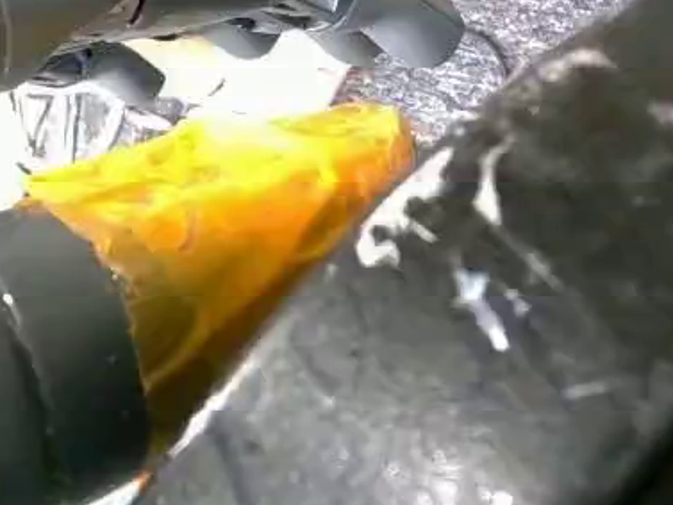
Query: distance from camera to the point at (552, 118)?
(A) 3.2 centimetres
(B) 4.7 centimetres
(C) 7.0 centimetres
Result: (B) 4.7 centimetres
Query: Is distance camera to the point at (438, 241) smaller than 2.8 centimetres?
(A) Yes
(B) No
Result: (B) No
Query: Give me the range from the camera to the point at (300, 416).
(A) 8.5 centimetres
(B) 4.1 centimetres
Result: (B) 4.1 centimetres
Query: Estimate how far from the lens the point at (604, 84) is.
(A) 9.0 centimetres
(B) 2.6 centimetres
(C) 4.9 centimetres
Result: (C) 4.9 centimetres
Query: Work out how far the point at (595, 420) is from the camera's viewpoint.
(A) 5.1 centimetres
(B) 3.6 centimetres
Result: (B) 3.6 centimetres
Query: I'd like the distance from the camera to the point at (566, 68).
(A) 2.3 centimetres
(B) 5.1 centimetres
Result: (B) 5.1 centimetres
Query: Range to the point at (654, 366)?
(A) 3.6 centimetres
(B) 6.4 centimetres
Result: (A) 3.6 centimetres
